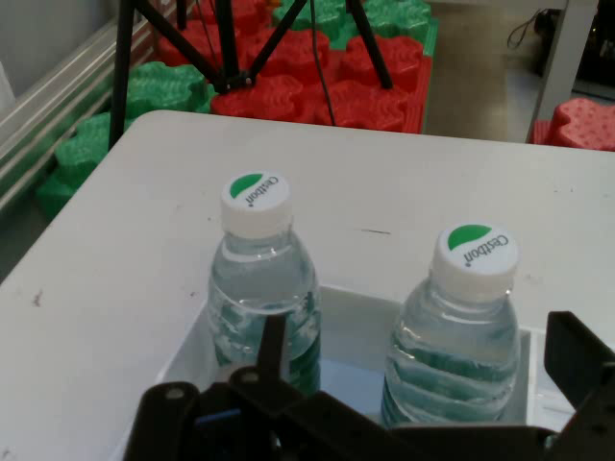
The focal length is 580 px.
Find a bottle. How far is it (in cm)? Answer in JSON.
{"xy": [454, 354], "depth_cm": 25.2}
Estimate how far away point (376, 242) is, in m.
0.513
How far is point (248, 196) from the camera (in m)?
0.257
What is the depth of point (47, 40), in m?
0.823
